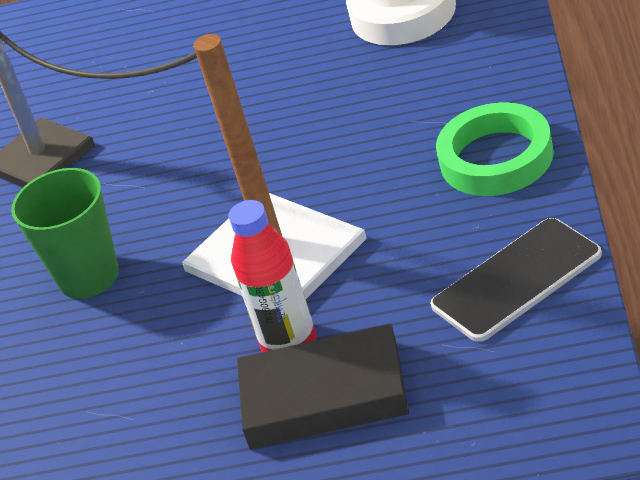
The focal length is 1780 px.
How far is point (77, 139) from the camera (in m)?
1.811
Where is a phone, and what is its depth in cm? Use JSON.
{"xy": [515, 279], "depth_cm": 152.8}
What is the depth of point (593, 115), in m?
2.694
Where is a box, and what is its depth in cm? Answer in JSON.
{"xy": [321, 386], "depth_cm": 146.0}
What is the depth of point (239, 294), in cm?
160.0
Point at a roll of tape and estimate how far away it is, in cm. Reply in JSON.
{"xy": [503, 172], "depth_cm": 161.1}
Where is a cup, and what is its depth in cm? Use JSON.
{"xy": [75, 241], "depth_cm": 159.2}
